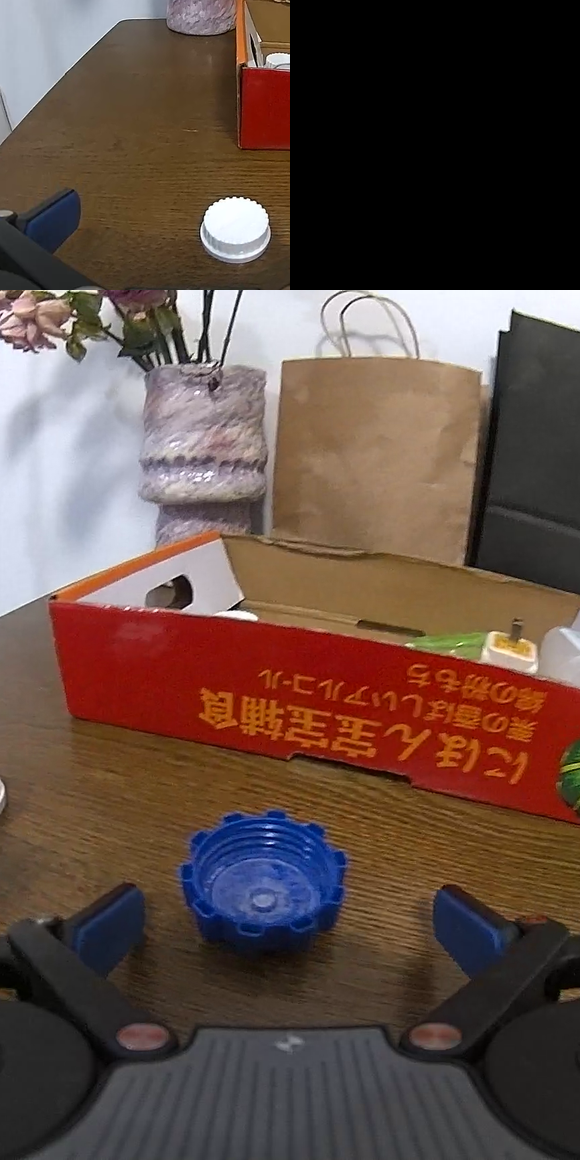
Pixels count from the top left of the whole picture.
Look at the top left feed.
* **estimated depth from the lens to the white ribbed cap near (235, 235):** 184 mm
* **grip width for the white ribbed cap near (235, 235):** 40 mm
